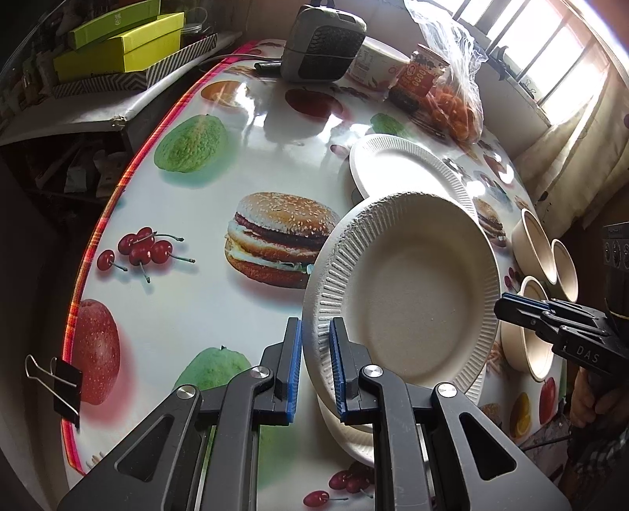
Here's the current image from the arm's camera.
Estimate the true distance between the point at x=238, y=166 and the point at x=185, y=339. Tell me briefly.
Just about 155 millimetres.
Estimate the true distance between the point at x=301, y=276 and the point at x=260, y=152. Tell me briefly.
Just about 131 millimetres.
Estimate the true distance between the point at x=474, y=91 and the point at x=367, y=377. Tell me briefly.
Just about 586 millimetres.
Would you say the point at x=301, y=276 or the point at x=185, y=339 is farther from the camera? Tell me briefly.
Probably the point at x=301, y=276.
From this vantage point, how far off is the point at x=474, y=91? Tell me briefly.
Maybe 331 millimetres.
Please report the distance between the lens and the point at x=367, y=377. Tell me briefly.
Around 75 millimetres.
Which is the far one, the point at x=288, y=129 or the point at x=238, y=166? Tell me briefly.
The point at x=288, y=129 sits farther back.
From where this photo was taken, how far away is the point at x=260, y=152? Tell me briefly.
Maybe 215 millimetres.
